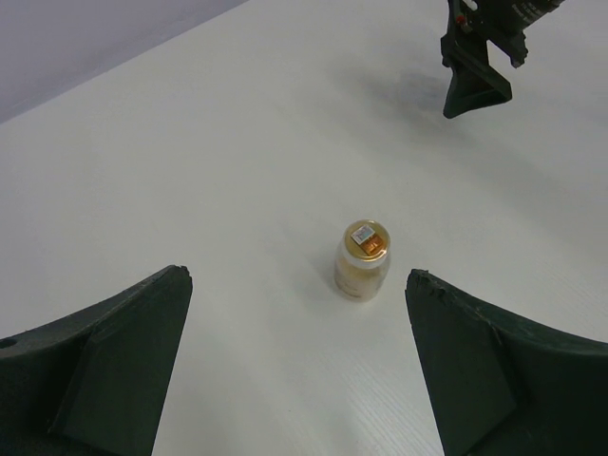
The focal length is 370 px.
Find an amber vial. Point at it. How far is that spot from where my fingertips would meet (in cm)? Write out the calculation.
Where the fingertips would meet: pixel (296, 275), depth: about 14.9 cm
Amber vial: pixel (362, 256), depth: about 30.1 cm
Ahead = object depth - fingertip depth = 30.1 - 14.9 = 15.2 cm
Right of the fingertips: about 5.0 cm
Down from the fingertips: about 0.3 cm
Straight-line distance = sqrt(ahead^2 + right^2 + down^2) = sqrt(15.2^2 + 5.0^2 + 0.3^2) = 16.0 cm
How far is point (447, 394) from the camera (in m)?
0.11
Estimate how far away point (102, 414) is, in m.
0.08
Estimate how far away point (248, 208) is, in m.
0.43
